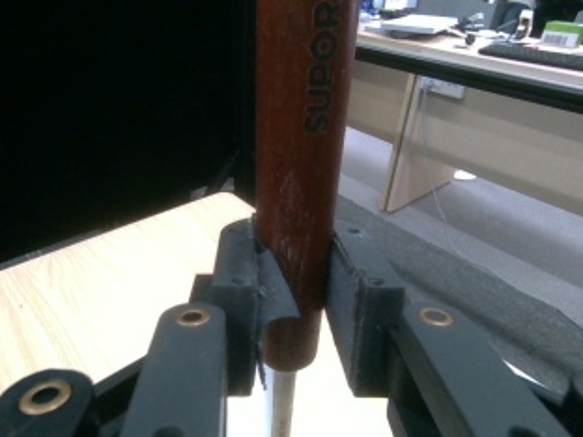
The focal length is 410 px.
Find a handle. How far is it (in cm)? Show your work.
Position in the image: (301, 140)
Edges: (256, 185), (337, 185)
Size in the image = 337 - 256 = 81 px
Physical size ~ 1.7 cm
Distance from the camera = focal length * physical size / size in the image = 410 * 1.7 / 81 = 8.6 cm
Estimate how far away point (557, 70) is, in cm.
122.6
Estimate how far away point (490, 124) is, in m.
1.410
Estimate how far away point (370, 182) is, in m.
2.123
